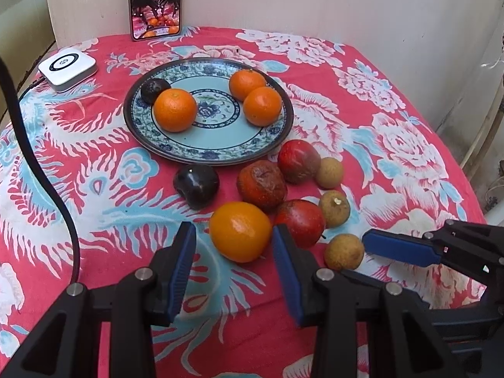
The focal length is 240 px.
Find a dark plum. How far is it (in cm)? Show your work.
Pixel: (196, 185)
Edges: (183, 166), (212, 200)
Span in pixels = √((212 - 183)² + (200 - 166)²) = 45 px
True span ≈ 2.7 cm
Depth = focal length · true span / span in pixels = 240 · 2.7 / 45 = 14.4 cm
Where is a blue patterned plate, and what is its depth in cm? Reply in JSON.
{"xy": [203, 156], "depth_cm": 17.0}
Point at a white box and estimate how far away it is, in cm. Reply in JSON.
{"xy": [67, 69], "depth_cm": 21.0}
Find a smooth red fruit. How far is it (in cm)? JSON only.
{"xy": [300, 223], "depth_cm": 12.8}
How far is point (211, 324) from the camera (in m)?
0.109
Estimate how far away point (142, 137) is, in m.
0.165
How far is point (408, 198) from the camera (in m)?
0.178
